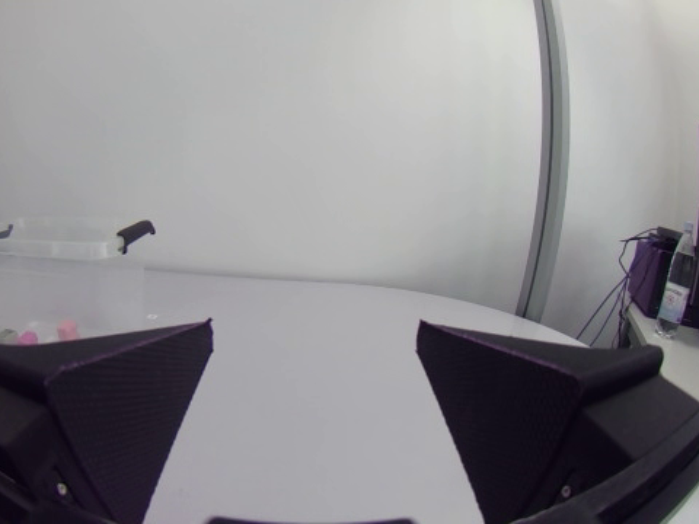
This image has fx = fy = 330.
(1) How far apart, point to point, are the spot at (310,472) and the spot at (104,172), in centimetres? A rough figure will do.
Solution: 83 centimetres
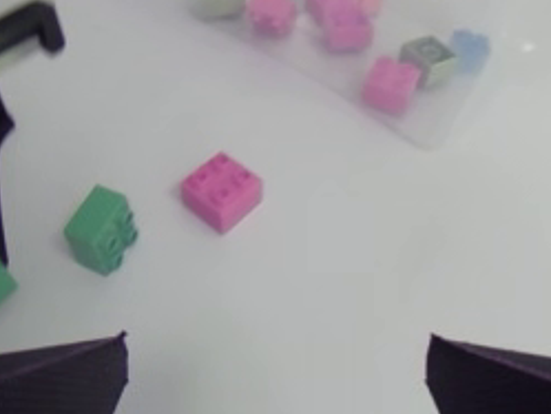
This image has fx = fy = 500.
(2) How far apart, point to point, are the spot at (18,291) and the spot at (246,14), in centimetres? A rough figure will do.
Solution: 24 centimetres
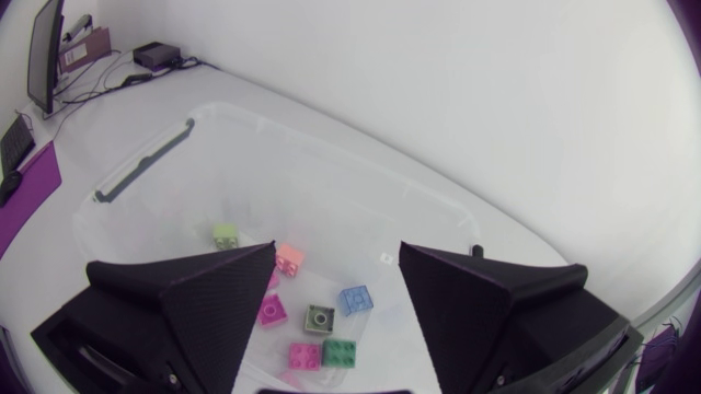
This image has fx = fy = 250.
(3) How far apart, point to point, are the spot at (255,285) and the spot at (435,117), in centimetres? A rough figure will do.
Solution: 48 centimetres
